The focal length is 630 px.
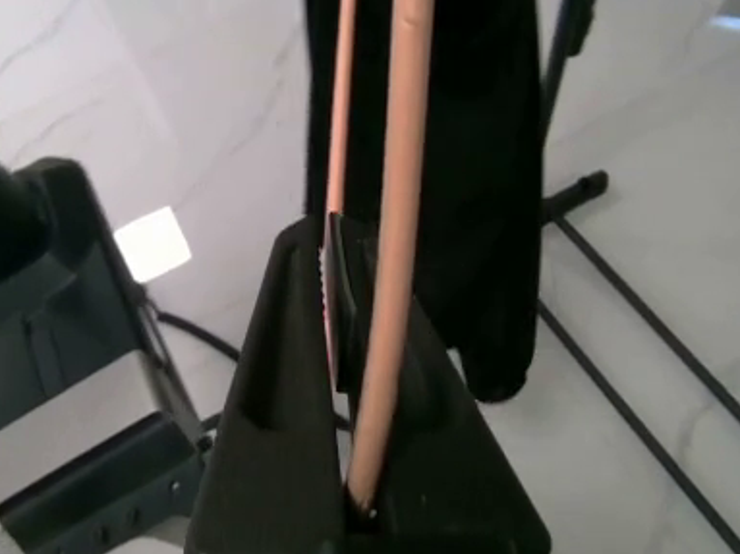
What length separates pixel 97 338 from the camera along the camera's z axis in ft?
1.450

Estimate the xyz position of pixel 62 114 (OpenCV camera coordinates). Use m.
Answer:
(-0.775, -0.411, 1.472)

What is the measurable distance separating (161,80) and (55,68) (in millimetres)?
333

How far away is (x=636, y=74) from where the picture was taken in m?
1.413

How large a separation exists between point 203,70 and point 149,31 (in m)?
0.234

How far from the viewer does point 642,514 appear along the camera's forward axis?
1031 millimetres

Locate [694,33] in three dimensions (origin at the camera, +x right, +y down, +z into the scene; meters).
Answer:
(0.691, -0.527, 1.445)

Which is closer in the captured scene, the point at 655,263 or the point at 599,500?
the point at 599,500

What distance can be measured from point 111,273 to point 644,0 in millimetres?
1464

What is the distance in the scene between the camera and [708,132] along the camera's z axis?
1.333 meters

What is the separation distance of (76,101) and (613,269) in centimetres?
128.7

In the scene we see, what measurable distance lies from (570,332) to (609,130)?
460 mm

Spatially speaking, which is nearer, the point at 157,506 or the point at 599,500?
the point at 157,506

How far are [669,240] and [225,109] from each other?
96.6cm

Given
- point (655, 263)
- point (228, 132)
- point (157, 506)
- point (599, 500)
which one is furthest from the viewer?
point (228, 132)

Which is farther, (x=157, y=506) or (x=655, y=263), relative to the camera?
(x=655, y=263)

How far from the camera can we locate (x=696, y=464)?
1.060 m

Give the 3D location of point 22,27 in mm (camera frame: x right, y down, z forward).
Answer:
(-1001, -722, 1649)

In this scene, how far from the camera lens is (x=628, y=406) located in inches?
43.14

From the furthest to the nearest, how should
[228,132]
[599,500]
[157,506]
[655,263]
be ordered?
[228,132]
[655,263]
[599,500]
[157,506]

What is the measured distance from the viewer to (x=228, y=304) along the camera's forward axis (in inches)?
47.59

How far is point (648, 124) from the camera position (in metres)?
1.352

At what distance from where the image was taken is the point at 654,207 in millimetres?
1267
